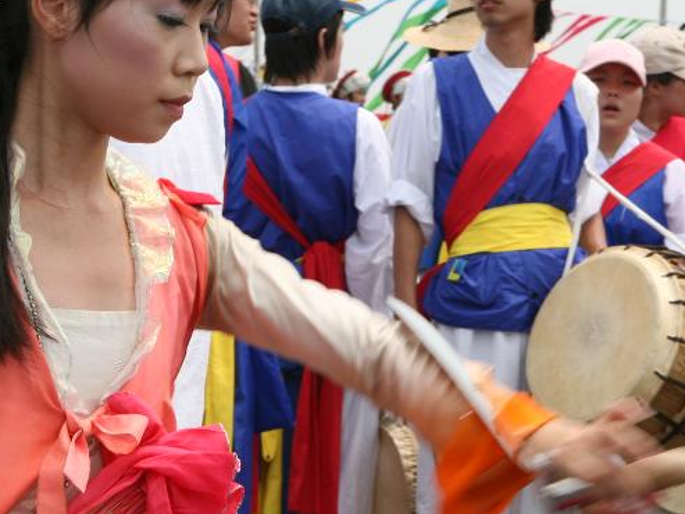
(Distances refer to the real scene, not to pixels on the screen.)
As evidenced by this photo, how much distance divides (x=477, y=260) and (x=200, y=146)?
2.90 feet

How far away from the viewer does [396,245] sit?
5609 mm

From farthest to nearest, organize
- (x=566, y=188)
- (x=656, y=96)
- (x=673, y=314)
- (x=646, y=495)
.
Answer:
(x=656, y=96) > (x=566, y=188) > (x=673, y=314) > (x=646, y=495)

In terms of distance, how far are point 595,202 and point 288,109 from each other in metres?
0.94

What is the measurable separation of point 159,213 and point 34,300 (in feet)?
0.85

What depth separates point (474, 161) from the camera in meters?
5.44

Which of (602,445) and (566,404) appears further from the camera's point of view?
(566,404)

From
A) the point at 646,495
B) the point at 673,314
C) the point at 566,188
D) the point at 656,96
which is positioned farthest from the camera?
the point at 656,96

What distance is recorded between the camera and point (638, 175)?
646 centimetres

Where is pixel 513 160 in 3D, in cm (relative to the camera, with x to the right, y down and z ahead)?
(47, -27, 541)

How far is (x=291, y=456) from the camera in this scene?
5785mm

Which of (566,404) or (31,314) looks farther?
(566,404)

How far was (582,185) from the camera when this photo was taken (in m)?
5.65

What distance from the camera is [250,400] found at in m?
5.47

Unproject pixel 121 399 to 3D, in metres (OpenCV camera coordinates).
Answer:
(-0.25, 0.16, 2.20)

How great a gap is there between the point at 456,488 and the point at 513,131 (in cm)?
334

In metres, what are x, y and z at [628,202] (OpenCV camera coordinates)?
(0.83, -0.16, 5.69)

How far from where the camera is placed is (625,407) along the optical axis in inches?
82.1

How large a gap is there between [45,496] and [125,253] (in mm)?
354

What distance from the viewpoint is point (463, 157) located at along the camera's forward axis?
5.49 meters

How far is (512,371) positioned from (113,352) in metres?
3.24

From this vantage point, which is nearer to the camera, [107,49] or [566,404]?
[107,49]

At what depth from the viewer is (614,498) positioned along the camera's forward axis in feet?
6.63
